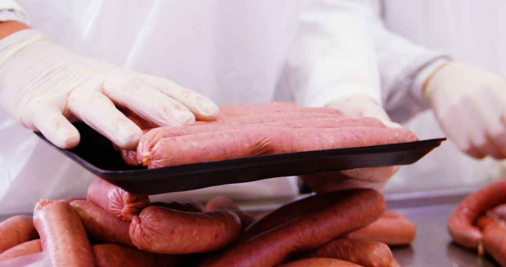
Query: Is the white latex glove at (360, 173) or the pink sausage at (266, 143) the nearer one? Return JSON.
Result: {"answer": "pink sausage"}
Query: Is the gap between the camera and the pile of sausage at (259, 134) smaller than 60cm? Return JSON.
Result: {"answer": true}
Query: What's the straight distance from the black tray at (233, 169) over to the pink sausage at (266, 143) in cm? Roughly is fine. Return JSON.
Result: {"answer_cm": 4}
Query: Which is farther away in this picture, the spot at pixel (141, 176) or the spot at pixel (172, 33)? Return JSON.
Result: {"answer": "spot at pixel (172, 33)"}
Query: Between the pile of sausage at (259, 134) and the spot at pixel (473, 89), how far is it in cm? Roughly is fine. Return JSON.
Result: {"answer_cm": 40}
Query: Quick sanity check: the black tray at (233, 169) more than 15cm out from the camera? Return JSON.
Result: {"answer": true}
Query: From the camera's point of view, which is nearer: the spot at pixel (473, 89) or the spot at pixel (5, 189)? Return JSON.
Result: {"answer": "spot at pixel (5, 189)"}
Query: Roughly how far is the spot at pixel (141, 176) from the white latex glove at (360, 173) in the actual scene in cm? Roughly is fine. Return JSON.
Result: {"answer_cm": 25}
